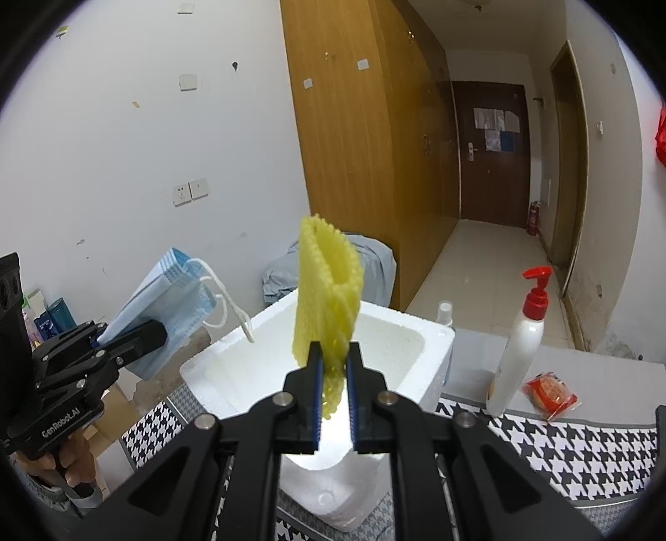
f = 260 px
[INFO] farthest of the point at (343, 302) and the point at (360, 91): The point at (360, 91)
[INFO] nearer of the point at (331, 158) and the point at (350, 286): The point at (350, 286)
[INFO] the point at (228, 175) depth: 106 centimeters
